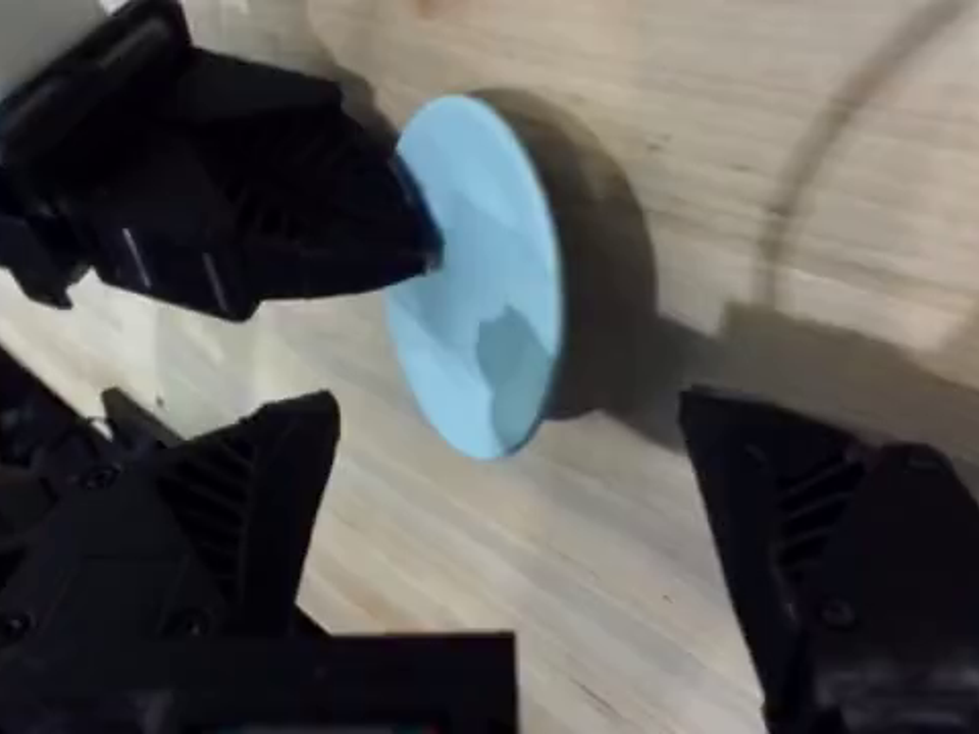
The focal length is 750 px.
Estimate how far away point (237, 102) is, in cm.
24.7
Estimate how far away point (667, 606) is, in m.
0.260
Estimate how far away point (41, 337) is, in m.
0.649
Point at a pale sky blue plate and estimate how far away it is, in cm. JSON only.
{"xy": [476, 315], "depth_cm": 24.1}
